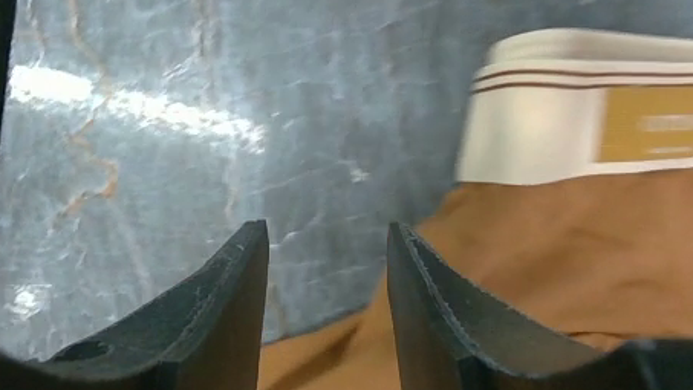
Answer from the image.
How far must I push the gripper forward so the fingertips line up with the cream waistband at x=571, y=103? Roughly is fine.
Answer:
Approx. 4cm.
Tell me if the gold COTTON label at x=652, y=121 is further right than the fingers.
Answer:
Yes.
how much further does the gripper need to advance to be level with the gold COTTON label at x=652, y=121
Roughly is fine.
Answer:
Approx. 5cm.
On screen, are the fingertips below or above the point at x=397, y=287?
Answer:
Above.
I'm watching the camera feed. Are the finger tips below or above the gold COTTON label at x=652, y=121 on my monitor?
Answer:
Below.
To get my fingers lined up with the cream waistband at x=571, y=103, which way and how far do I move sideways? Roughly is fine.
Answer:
7cm to the right.
